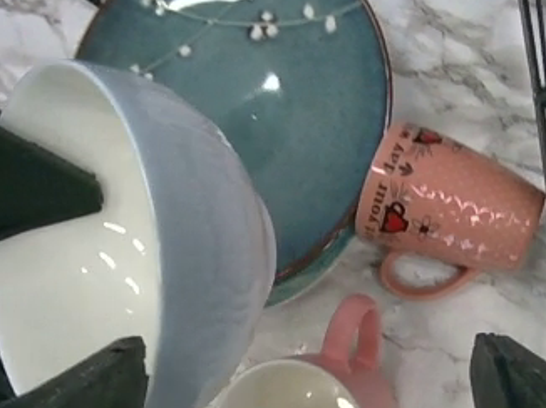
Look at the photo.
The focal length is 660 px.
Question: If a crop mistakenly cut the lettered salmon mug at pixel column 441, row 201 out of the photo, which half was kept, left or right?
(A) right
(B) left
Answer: (B) left

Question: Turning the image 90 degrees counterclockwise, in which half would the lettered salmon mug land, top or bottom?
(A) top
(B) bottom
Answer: (A) top

